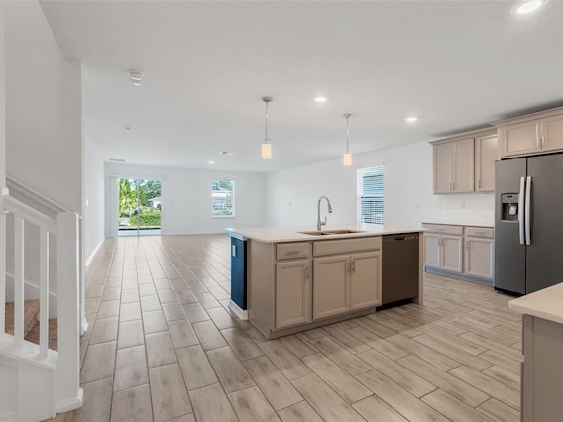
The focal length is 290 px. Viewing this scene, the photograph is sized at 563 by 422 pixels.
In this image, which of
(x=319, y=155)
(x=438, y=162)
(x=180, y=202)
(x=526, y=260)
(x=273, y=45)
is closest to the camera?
(x=273, y=45)

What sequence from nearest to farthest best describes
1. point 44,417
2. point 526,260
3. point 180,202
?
point 44,417
point 526,260
point 180,202

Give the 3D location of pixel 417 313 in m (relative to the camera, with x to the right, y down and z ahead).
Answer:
(1.51, 1.13, 3.16)

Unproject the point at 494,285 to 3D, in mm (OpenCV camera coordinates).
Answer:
(2918, 1026, 3877)

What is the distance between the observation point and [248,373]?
207cm

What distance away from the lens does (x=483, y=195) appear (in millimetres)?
4568

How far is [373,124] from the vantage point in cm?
442

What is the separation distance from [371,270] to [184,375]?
78.4 inches

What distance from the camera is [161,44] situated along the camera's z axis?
2310mm

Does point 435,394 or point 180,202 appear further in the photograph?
point 180,202

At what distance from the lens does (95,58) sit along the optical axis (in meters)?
2.59

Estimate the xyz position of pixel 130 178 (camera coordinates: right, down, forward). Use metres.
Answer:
(-4.93, -1.06, 9.86)

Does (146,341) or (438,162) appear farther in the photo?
(438,162)

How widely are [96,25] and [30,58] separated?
0.82 m

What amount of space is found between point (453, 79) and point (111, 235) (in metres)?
10.2

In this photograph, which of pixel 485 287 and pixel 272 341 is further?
pixel 485 287

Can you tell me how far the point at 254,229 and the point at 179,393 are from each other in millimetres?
1763

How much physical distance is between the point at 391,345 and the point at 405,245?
129 cm

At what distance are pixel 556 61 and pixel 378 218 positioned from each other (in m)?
4.50

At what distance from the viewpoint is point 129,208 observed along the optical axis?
33.2 feet

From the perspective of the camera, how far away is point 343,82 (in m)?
2.92

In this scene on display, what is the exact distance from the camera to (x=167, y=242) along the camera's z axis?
8.70 m

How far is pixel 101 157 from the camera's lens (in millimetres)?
7936
